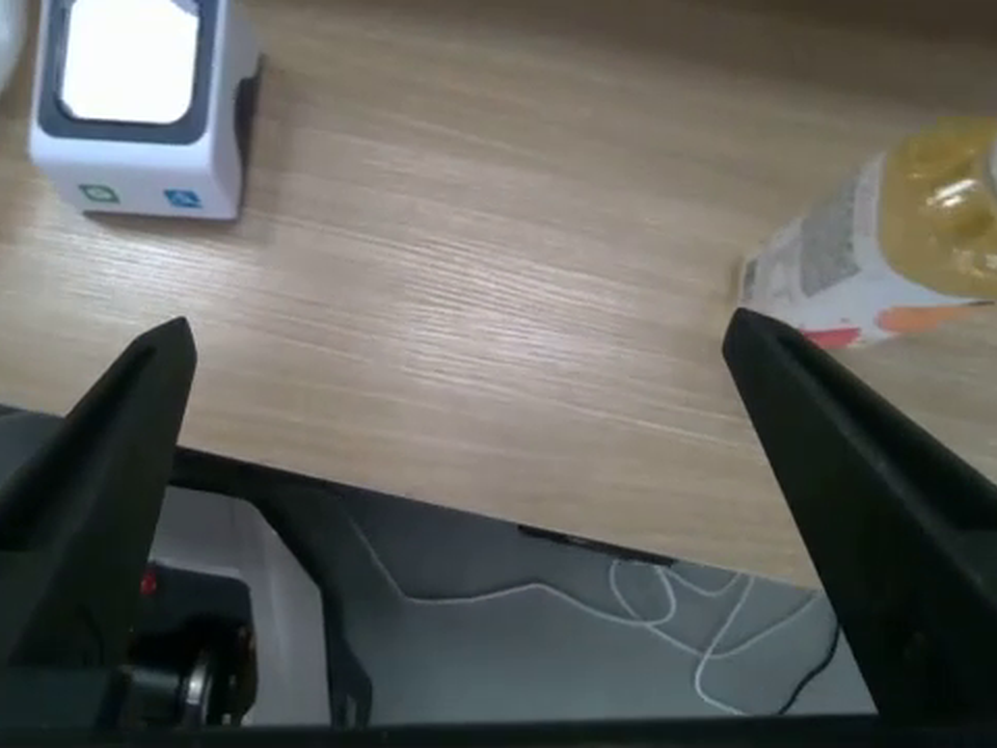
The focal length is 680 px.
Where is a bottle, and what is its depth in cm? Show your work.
Location: (937, 239)
Opposite edges: (888, 152), (947, 319)
Apparent size = sqrt((947 - 888)^2 + (319 - 152)^2) = 177 px
True size ≈ 6.7 cm
Depth = focal length * true size / apparent size = 680 * 6.7 / 177 = 25.7 cm
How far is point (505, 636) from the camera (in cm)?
101.5
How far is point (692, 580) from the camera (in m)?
1.027
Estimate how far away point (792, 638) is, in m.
1.005
